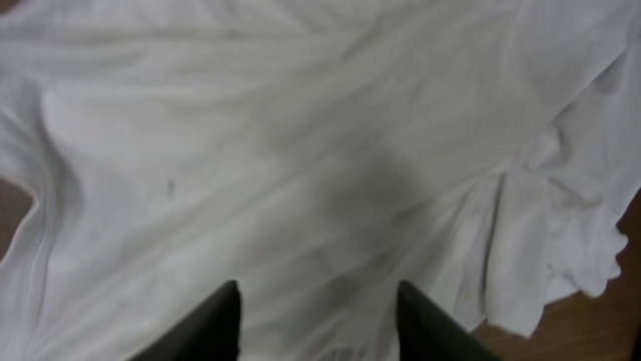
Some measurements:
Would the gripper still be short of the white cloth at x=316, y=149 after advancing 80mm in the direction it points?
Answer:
yes
